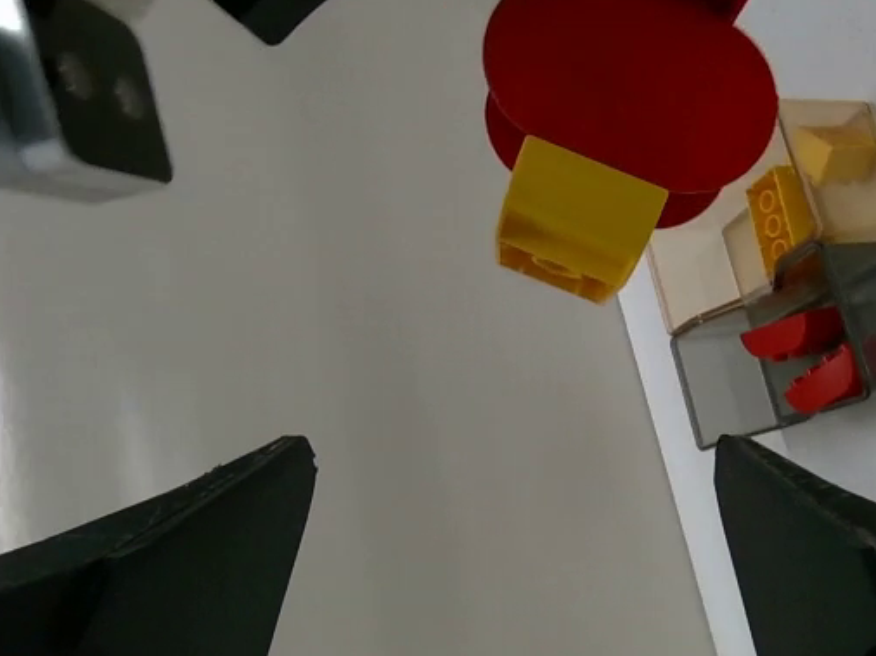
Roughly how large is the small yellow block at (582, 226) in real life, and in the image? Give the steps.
Real size ≈ 3.1 cm
Opposite edges: (506, 196), (643, 250)
Apparent size = √((643 - 506)² + (250 - 196)²) = 147 px
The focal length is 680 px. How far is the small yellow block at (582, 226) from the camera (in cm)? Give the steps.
Distance = focal length × real size / apparent size = 680 × 3.1 / 147 = 14.3 cm
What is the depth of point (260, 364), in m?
0.573
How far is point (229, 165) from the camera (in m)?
0.618
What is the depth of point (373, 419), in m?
0.583
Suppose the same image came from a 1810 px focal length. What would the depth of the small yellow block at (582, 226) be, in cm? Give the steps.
Distance = focal length × real size / apparent size = 1810 × 3.1 / 147 = 38.2 cm
